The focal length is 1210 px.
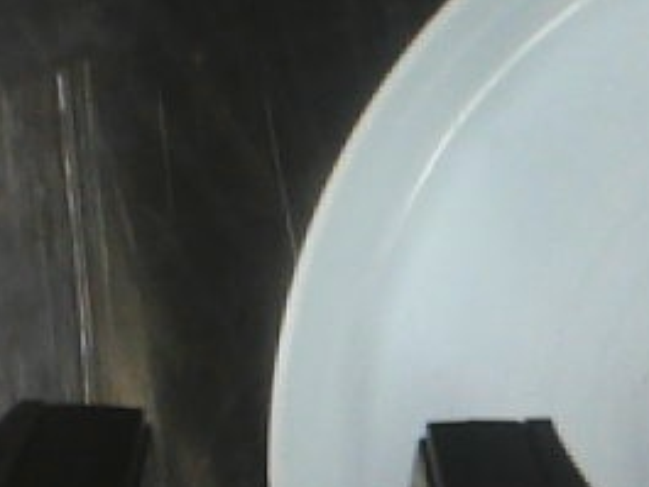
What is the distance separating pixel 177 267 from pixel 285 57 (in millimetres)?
37

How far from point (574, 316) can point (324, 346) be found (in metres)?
0.039

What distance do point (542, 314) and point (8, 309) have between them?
0.267 feet

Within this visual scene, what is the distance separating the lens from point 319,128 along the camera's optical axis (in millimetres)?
187

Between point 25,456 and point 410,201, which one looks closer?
point 25,456

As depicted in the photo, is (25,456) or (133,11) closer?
(25,456)

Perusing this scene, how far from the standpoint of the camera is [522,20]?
18.9 cm

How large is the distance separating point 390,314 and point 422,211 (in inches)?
0.66

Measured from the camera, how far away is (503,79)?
0.622 ft

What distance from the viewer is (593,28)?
19.0 cm

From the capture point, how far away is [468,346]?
187mm

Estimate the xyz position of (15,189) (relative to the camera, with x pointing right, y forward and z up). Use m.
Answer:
(-0.047, 0.184, 0.008)

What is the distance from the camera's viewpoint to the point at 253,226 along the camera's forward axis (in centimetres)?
18.5

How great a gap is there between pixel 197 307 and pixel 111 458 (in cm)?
8.7

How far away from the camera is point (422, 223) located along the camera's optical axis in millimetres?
188

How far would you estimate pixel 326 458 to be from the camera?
183mm

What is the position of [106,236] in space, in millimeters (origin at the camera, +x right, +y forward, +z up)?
(-33, 184, 1)

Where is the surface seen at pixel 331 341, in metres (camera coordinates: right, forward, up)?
(0.001, 0.184, -0.015)

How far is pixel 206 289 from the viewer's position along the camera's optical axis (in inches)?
7.23
